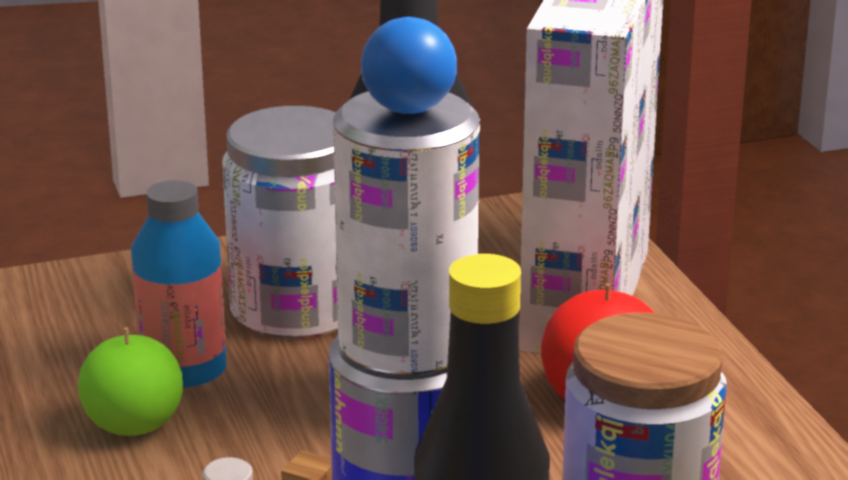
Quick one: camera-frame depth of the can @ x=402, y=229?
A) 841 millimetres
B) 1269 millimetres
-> A
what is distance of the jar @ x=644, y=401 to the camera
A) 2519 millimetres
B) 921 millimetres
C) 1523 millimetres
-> B
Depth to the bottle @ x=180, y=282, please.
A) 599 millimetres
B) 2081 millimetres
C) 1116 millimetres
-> C
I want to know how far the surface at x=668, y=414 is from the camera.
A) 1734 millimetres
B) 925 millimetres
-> B
